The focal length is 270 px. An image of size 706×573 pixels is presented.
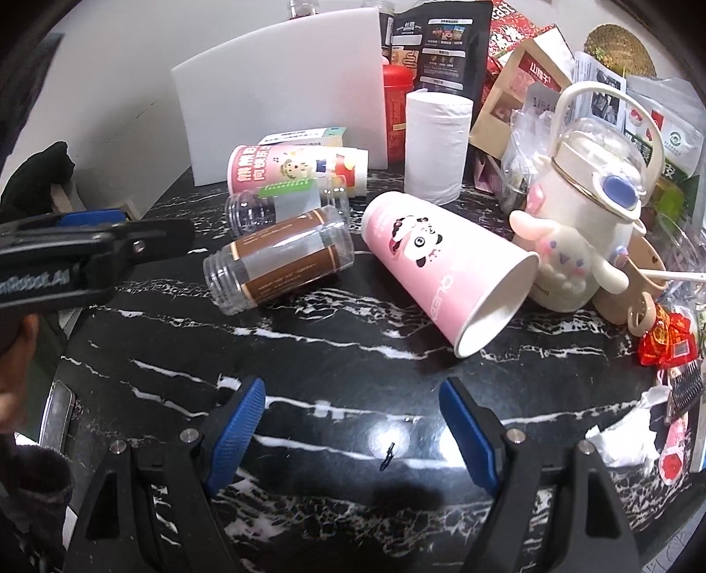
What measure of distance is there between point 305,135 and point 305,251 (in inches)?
8.30

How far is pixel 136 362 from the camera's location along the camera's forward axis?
0.686 feet

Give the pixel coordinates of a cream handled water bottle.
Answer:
(588, 185)

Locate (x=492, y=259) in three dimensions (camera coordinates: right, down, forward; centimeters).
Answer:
(8.0, -1.7, 14.2)

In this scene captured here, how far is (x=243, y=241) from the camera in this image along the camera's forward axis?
20.6 cm

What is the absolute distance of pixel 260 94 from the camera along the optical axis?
308mm

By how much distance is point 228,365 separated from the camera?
204 mm

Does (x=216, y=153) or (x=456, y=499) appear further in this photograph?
(x=216, y=153)

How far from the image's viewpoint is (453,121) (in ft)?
0.76

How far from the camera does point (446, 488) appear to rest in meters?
0.13

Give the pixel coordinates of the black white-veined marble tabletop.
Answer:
[353,354]

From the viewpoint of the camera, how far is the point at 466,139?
258mm

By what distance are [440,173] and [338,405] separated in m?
0.26

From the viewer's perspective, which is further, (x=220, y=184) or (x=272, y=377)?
(x=220, y=184)

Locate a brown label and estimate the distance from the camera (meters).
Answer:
[282, 261], 0.205 meters

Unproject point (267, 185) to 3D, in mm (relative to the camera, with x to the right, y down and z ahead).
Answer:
(-98, -119, 291)

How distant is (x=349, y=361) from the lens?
0.20 m

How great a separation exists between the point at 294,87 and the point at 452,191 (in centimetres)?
25.7

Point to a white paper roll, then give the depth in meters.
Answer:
[435, 145], 0.258 meters

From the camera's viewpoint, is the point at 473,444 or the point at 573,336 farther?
the point at 573,336

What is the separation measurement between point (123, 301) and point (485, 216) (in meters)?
0.48
